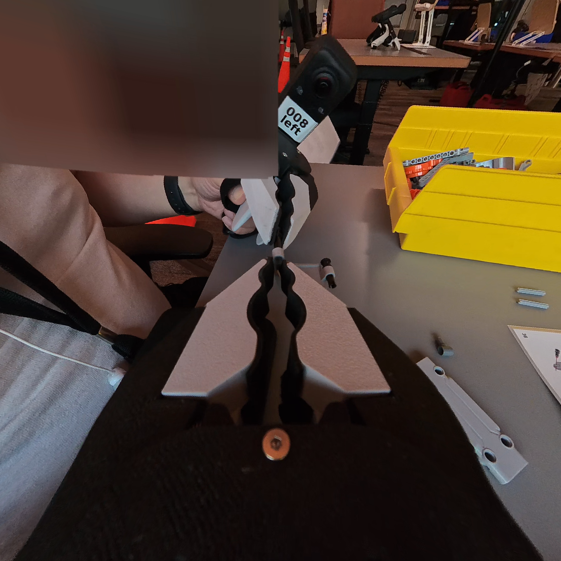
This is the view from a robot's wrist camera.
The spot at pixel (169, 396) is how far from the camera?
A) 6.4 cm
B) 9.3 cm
A
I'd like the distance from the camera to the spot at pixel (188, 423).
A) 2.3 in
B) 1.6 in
A
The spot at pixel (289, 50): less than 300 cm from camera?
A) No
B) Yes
B
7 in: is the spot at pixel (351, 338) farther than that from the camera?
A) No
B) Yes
A
